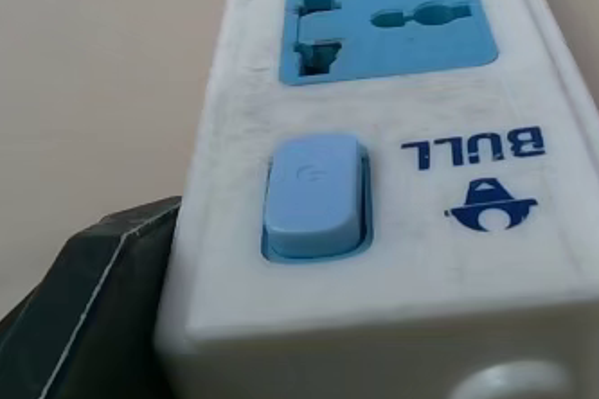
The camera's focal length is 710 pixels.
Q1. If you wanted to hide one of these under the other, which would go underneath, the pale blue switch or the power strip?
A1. the pale blue switch

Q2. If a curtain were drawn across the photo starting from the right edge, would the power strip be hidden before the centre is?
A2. yes

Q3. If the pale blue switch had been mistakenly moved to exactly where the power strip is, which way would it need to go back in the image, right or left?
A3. left

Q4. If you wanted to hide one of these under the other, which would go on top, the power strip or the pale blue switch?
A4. the power strip

